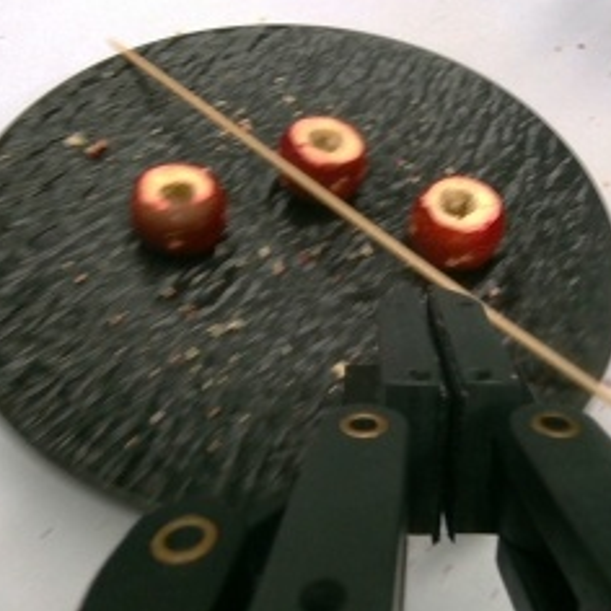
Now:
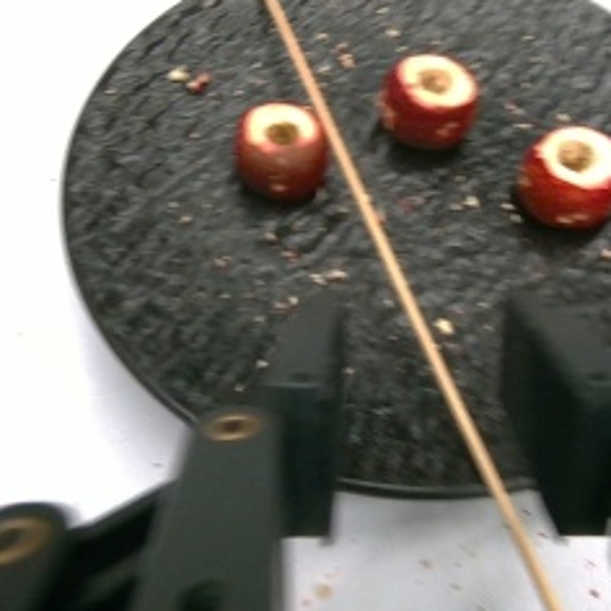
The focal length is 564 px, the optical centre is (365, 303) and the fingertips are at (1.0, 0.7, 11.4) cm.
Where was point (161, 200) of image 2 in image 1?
[55, 261]
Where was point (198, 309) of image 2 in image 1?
[90, 366]
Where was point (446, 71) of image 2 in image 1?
[336, 131]
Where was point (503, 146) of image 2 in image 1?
[396, 198]
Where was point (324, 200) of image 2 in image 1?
[224, 255]
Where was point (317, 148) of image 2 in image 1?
[212, 205]
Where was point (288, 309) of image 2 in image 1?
[185, 361]
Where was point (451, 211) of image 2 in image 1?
[347, 259]
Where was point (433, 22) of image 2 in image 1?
[327, 89]
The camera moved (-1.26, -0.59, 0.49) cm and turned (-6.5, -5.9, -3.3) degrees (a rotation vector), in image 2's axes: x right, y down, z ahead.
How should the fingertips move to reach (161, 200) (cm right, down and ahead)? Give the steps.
In image 1: (55, 261)
Lens distortion: small
With the camera's turn undone = (55, 261) rotated by (6.5, 5.9, 3.3) degrees = (127, 184)
Shift in x = 127 − 161 = -34 px
Pixels from centre = 127 − 365 = -238 px
Depth = (focal length × move right − pixels from centre × move ahead) ÷ shift = (564 × (-1.26) − (-238) × 0.49) ÷ (-34) = (-710.64 − (-116.62)) ÷ (-34) = -594.02 ÷ (-34) = 17.5 cm
Right of the camera = (x − centre x) × depth ÷ focal length = (161 − 365) × 17.5 ÷ 564 = -6.3 cm
Down from the camera = (y − centre y) × depth ÷ focal length = (200 − 303) × 17.5 ÷ 564 = -3.2 cm
Offset = (right, down, depth) − fingertips = (-6.3, -3.2, 17.5) − (1.0, 0.7, 11.4) = (-7.3, -3.9, 6.1) cm
If I closed now, would that point be between the fingertips? no
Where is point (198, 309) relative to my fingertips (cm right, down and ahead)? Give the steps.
In image 1: (90, 366)
Lens distortion: small
With the camera's turn undone = (90, 366) rotated by (6.5, 5.9, 3.3) degrees = (159, 287)
Shift in x = 159 − 198 = -39 px
Pixels from centre = 159 − 365 = -206 px
Depth = (focal length × move right − pixels from centre × move ahead) ÷ shift = (564 × (-1.26) − (-206) × 0.49) ÷ (-39) = (-710.64 − (-100.94)) ÷ (-39) = -609.7 ÷ (-39) = 15.6 cm
Right of the camera = (x − centre x) × depth ÷ focal length = (198 − 365) × 15.6 ÷ 564 = -4.6 cm
Down from the camera = (y − centre y) × depth ÷ focal length = (309 − 303) × 15.6 ÷ 564 = 0.2 cm
Offset = (right, down, depth) − fingertips = (-4.6, 0.2, 15.6) − (1.0, 0.7, 11.4) = (-5.6, -0.5, 4.2) cm
If I closed now, would that point be between the fingertips? no
